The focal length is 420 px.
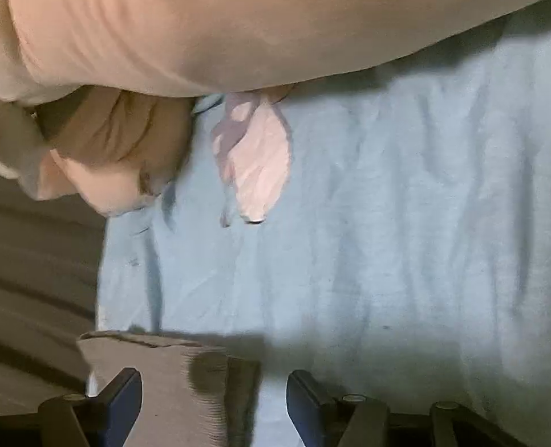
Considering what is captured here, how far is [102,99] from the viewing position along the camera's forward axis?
301 millimetres

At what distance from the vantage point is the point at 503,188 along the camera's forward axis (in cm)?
10.8

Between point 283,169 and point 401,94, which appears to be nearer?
point 401,94

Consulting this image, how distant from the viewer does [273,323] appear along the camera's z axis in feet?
0.613

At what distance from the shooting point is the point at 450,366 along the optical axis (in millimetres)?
108

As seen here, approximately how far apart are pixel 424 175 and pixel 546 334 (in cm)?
6.7

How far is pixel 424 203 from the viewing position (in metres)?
0.134

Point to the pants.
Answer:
(174, 405)

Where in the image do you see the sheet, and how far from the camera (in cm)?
(436, 263), 12.3 cm

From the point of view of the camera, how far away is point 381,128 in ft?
0.532

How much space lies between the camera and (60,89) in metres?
0.244

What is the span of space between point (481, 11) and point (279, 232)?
0.136 meters

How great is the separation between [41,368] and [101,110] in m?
1.102

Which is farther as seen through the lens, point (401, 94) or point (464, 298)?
point (401, 94)

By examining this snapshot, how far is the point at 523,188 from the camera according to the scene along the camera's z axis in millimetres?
103

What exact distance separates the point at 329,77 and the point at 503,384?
160 mm

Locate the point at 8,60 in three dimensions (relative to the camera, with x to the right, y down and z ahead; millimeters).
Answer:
(-144, -98, 193)

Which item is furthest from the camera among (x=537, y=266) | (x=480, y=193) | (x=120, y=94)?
(x=120, y=94)

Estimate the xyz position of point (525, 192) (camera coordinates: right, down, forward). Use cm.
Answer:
(6.8, -1.1, 10.2)
